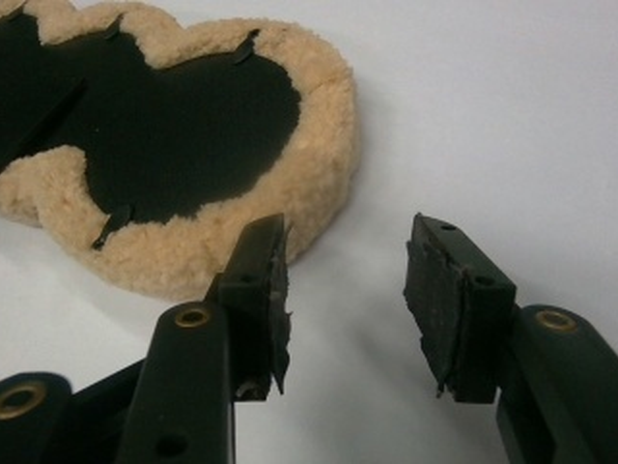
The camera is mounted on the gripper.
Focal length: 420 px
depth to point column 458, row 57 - 188mm
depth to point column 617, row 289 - 124mm
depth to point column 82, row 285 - 169mm
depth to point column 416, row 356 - 127mm
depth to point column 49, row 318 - 164mm
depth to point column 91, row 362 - 150mm
